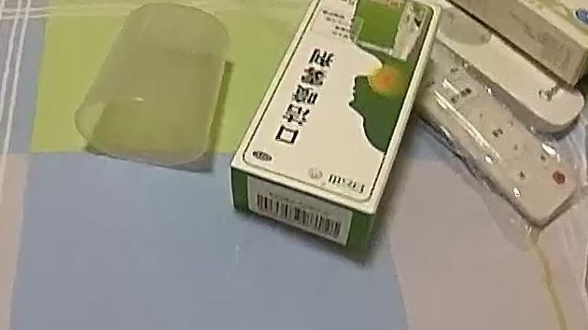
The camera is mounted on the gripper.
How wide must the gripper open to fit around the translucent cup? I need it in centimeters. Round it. 5 cm
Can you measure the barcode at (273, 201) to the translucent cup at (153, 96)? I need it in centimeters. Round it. 7 cm
